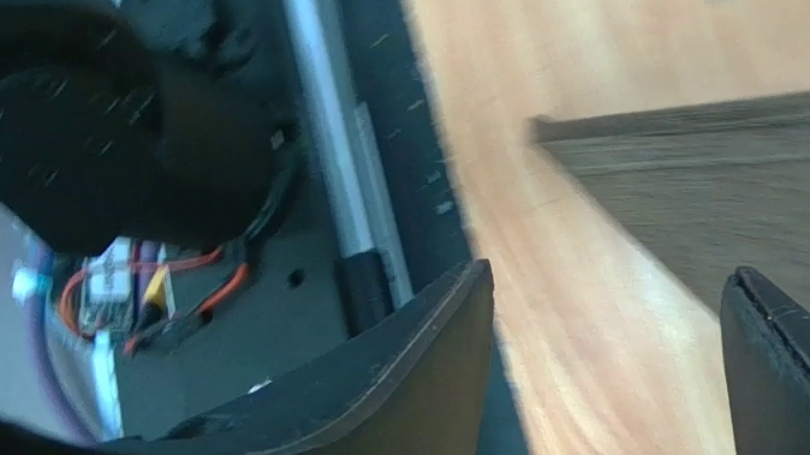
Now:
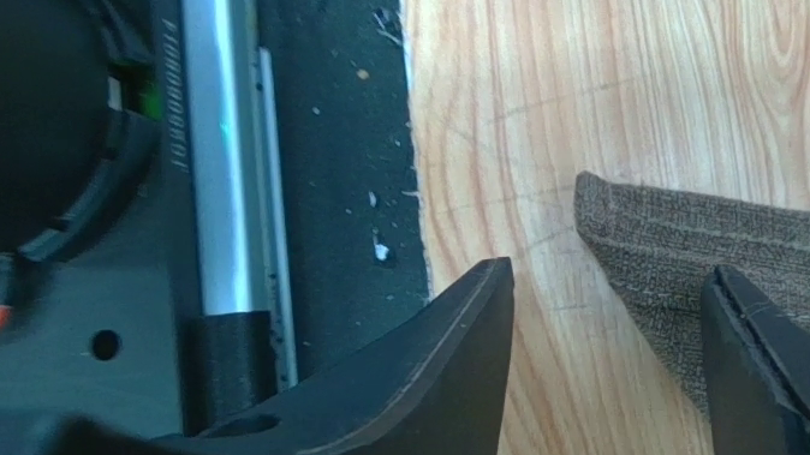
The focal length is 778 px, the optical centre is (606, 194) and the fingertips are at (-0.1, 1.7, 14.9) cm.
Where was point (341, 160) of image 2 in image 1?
[413, 161]
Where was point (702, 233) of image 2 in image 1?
[613, 137]
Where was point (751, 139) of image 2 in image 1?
[637, 73]
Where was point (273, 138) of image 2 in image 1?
[375, 154]
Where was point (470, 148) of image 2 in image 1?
[475, 125]
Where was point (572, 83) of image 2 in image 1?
[525, 71]
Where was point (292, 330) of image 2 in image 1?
[402, 259]
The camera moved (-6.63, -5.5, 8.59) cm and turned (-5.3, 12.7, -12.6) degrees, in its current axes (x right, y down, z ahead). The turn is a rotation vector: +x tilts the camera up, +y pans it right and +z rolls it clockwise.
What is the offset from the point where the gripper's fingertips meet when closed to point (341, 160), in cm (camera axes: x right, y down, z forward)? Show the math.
Same point in image 1: (413, 161)
Lens distortion: small
Without the rotation = (413, 161) rotated by (5.3, -12.7, 12.6) degrees = (236, 17)
Disparity in y = 17 - 160 = -143 px
Pixels from centre = 17 - 194 = -177 px
Depth = (focal length * move down - pixels from centre * move ahead) / disparity = (778 * (-5.5) - (-177) * 8.59) / (-143) = (-4279 - (-1520.43)) / (-143) = -2758.57 / (-143) = 19.3 cm
Right of the camera = (x - centre x) * depth / focal length = (341 - 606) * 19.3 / 778 = -6.6 cm
Down from the camera = (y - centre y) * depth / focal length = (160 - 194) * 19.3 / 778 = -0.8 cm
From the fingertips = (right, down, depth) - fingertips = (-6.6, -0.8, 19.3) - (-0.1, 1.7, 14.9) = (-6.5, -2.5, 4.4) cm
If I closed now, would that point be between the fingertips? no
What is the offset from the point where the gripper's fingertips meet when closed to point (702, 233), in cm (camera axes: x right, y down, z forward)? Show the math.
Same point in image 1: (613, 137)
Lens distortion: small
Without the rotation = (613, 137) rotated by (5.3, -12.7, 12.6) degrees = (459, 46)
Disparity in x = 459 - 702 = -243 px
Pixels from centre = 459 - 606 = -147 px
Depth = (focal length * move right - pixels from centre * move ahead) / disparity = (778 * (-6.63) - (-147) * 8.59) / (-243) = (-5158.14 - (-1262.73)) / (-243) = -3895.41 / (-243) = 16.0 cm
Right of the camera = (x - centre x) * depth / focal length = (702 - 606) * 16.0 / 778 = 2.0 cm
Down from the camera = (y - centre y) * depth / focal length = (233 - 194) * 16.0 / 778 = 0.8 cm
From the fingertips = (right, down, depth) - fingertips = (2.0, 0.8, 16.0) - (-0.1, 1.7, 14.9) = (2.1, -0.9, 1.1) cm
If I closed now, would that point be between the fingertips? maybe
